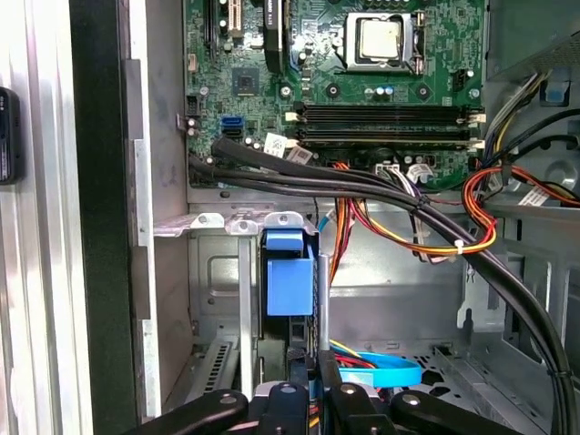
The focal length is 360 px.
depth reading for the surface at column 21, row 234 (metres): 0.315
d(the surface at column 178, row 378, the surface at column 524, row 396) (metres): 0.245
the surface at column 271, row 162 depth (metres): 0.228
the surface at column 178, row 378 camera depth (metres): 0.252
the surface at column 21, row 234 to the surface at column 369, row 84 straight line (metres): 0.327
